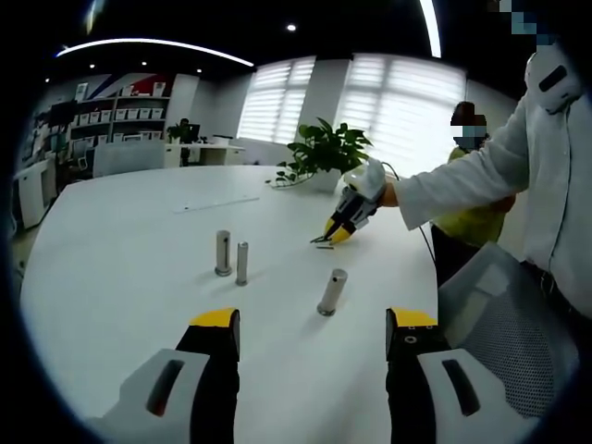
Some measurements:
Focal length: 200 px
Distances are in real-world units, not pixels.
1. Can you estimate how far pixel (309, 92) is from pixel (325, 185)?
2.60 m
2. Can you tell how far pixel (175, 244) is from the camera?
0.28 m
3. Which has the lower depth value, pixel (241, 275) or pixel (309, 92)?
Pixel (241, 275)
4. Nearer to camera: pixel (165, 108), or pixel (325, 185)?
Pixel (325, 185)
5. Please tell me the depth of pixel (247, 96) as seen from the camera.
3.49 m
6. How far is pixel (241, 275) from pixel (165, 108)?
5.35 m
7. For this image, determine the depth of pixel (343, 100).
2.38 m
